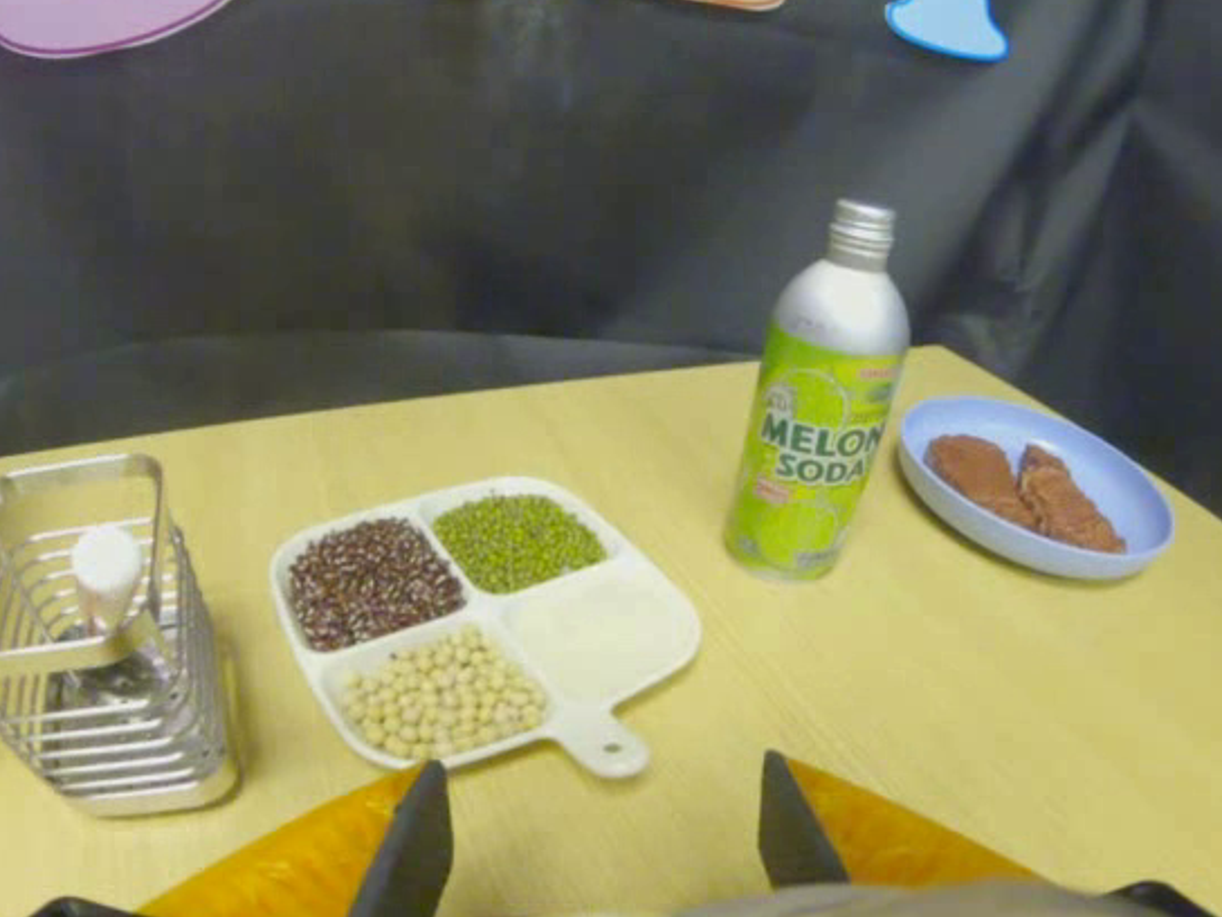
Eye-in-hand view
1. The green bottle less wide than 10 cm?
yep
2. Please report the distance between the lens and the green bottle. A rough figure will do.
It's 27 cm away.
